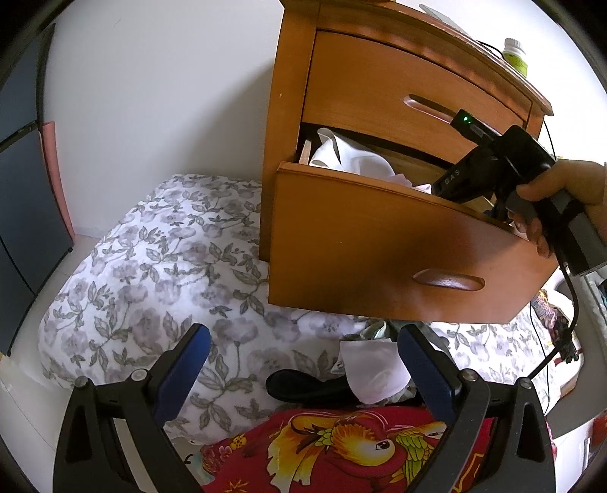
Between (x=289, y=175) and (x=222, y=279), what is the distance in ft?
1.013

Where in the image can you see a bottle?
[515, 57]

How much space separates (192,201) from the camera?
58.9 centimetres

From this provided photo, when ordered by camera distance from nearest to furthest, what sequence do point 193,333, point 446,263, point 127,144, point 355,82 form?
point 193,333 < point 446,263 < point 355,82 < point 127,144

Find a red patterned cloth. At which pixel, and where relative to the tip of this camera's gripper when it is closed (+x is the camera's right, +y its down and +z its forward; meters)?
(341,448), offset (0.026, 0.091, -0.013)

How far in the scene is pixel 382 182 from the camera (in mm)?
155

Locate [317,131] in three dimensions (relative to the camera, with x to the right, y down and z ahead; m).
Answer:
(0.023, -0.201, 0.319)

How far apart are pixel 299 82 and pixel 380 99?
115 millimetres

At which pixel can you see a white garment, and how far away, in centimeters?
(371, 368), 22.5 centimeters

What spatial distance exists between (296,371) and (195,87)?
82.3cm

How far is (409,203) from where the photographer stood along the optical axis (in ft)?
0.509

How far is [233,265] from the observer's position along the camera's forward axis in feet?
1.438

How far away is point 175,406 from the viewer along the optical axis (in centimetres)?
6.7

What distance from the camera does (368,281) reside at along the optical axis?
0.211m

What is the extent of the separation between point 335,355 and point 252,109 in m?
0.691

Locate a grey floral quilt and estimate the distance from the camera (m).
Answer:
(151, 266), 0.402 m

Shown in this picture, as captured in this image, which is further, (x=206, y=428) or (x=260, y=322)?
(x=260, y=322)

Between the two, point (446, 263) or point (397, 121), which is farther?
point (397, 121)

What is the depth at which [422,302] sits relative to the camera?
0.751 ft

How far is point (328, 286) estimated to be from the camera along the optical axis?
0.219m

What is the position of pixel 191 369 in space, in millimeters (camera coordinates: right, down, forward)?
(-49, 48, 86)
